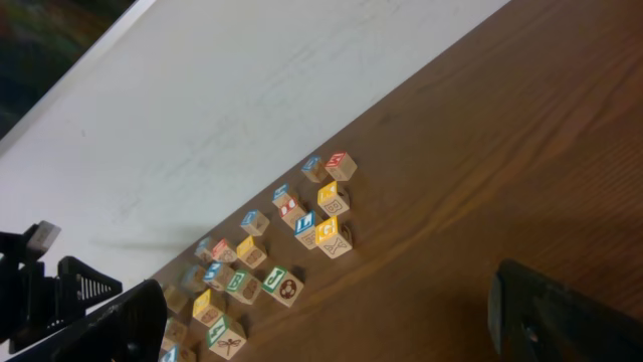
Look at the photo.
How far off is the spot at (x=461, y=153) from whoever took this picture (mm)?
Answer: 356 mm
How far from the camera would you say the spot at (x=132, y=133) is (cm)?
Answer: 57.4 cm
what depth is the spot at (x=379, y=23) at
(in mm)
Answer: 527 mm
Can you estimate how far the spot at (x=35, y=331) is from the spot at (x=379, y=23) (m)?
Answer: 0.593 m
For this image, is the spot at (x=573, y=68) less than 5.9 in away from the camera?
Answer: No
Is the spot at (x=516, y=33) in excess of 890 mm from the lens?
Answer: No
